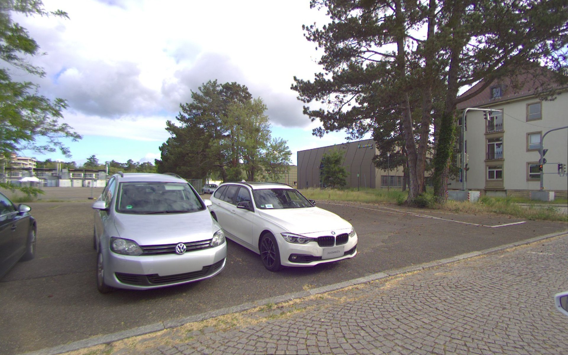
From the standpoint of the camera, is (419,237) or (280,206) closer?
(280,206)

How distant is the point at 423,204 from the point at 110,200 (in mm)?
16002

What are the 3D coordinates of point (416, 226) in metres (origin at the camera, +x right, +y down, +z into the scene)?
(4.27, 1.47, 9.58)

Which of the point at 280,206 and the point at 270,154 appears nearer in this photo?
the point at 280,206

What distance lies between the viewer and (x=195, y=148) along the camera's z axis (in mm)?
44161

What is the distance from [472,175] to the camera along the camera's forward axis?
4076 cm

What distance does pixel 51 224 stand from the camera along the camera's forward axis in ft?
26.6

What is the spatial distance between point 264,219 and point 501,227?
896 centimetres

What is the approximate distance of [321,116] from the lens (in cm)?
1544

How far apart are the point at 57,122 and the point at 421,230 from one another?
1519cm

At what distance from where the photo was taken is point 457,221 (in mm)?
10955

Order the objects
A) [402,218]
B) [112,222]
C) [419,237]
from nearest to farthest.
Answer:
[112,222] → [419,237] → [402,218]

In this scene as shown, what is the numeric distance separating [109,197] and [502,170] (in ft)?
148

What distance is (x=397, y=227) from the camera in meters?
9.14

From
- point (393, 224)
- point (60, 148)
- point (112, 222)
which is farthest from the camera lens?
point (60, 148)

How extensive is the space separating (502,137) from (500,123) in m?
1.74

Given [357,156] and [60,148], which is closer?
[60,148]

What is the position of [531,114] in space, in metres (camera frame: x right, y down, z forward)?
(33.61, -8.53, 39.85)

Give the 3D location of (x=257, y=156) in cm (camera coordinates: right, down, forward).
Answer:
(-435, -341, 4454)

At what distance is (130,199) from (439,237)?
7.51 m

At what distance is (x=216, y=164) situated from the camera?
186ft

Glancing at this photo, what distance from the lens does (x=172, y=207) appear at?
4.41 meters

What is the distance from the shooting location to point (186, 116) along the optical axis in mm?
49153
